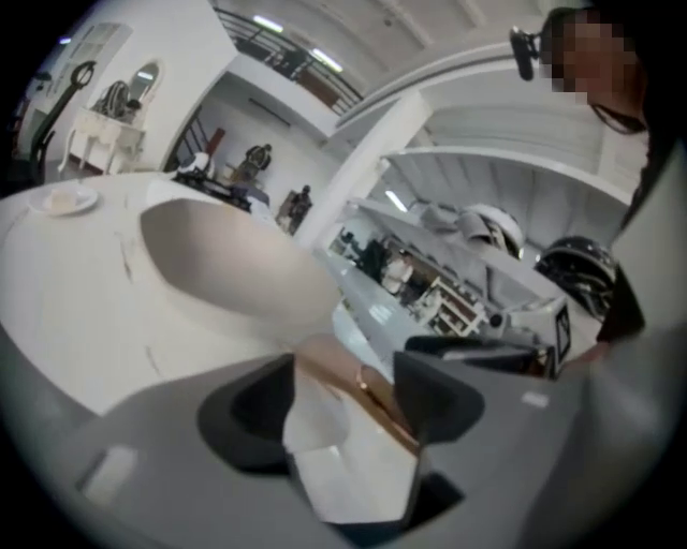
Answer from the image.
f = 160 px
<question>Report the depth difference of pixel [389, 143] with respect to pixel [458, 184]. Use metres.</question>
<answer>~0.26 metres</answer>
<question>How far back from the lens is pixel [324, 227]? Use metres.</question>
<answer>~1.21 metres</answer>
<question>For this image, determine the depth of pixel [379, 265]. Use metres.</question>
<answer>~1.34 metres</answer>
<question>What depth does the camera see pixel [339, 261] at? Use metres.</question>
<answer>~1.21 metres</answer>
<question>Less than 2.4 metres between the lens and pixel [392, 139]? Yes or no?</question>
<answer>yes</answer>
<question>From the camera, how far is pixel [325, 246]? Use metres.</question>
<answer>~1.30 metres</answer>
